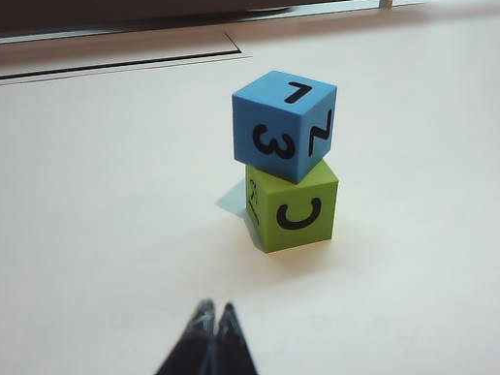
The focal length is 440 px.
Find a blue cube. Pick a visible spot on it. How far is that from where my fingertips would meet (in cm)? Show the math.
Where the fingertips would meet: at (218, 320), depth: about 9.5 cm
Blue cube: at (284, 112), depth: about 26.0 cm
Ahead = object depth - fingertip depth = 26.0 - 9.5 = 16.5 cm
Right of the fingertips: about 2.3 cm
Down from the fingertips: about -5.6 cm
Total distance = sqrt(ahead^2 + right^2 + down^2) = sqrt(16.5^2 + 2.3^2 + (-5.6)^2) = 17.6 cm
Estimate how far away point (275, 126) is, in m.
0.268
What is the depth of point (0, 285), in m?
0.278
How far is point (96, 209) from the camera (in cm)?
33.8
